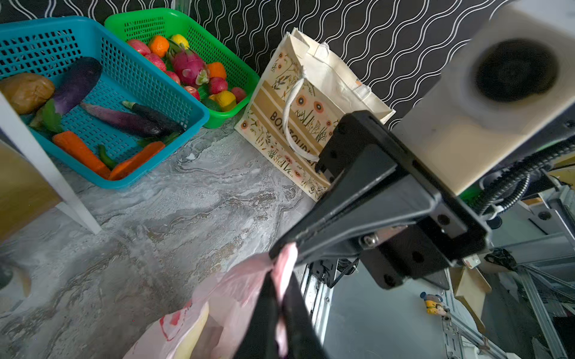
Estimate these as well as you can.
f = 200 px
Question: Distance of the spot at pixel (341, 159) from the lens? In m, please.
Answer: 0.147 metres.

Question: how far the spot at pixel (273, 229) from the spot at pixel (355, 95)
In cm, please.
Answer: 40.0 centimetres.

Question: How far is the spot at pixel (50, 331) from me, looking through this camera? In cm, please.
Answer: 28.6 centimetres.

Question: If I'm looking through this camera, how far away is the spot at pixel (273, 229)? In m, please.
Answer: 0.530 metres.

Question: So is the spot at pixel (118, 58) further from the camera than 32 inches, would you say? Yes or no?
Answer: No.

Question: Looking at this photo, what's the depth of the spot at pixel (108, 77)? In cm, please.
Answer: 50.8 centimetres.

